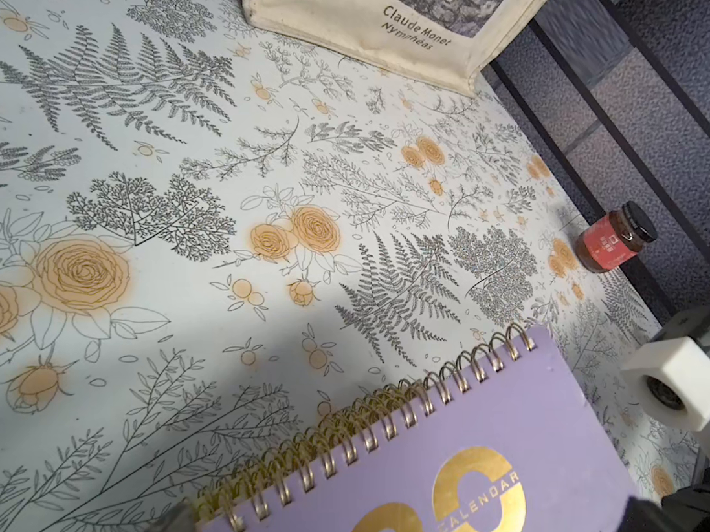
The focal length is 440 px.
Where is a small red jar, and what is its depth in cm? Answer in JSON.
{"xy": [613, 240], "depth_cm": 55.2}
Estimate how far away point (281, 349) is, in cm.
26.2
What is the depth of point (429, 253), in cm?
39.9
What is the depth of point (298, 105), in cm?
39.1
